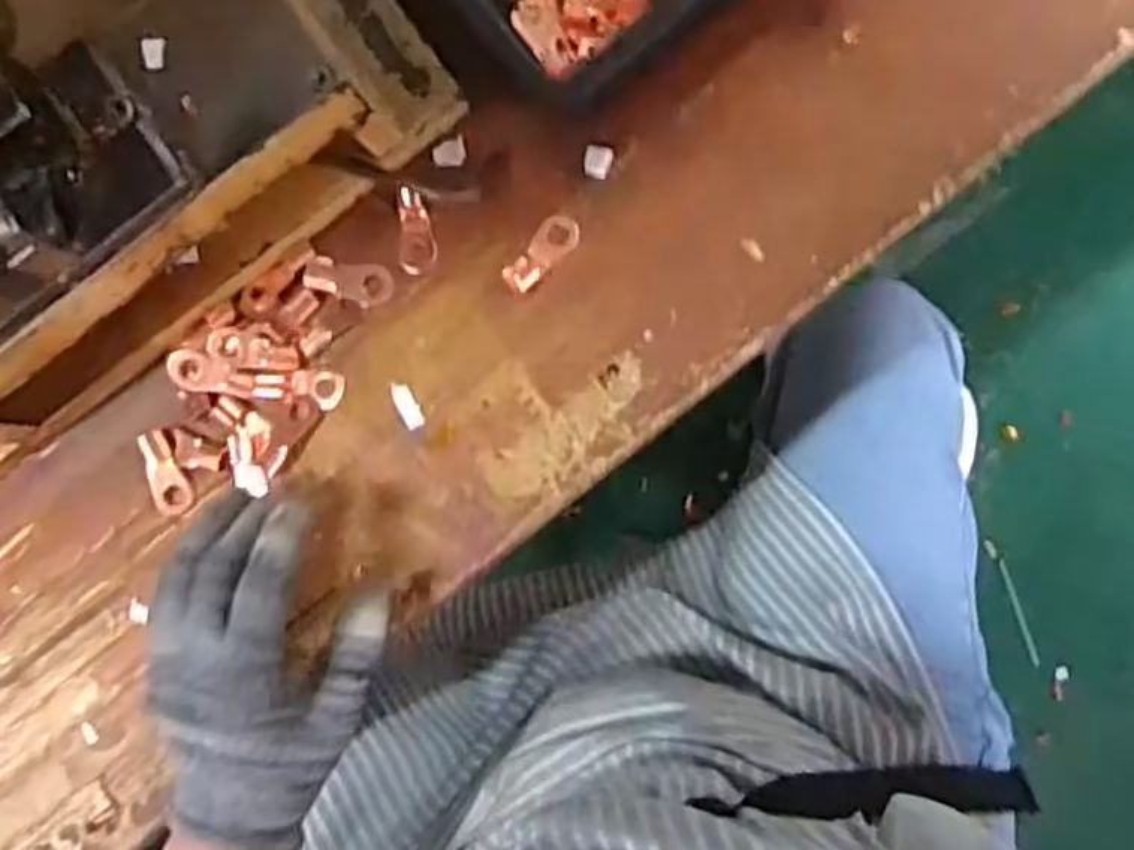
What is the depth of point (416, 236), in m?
0.464
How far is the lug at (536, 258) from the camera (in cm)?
44.9
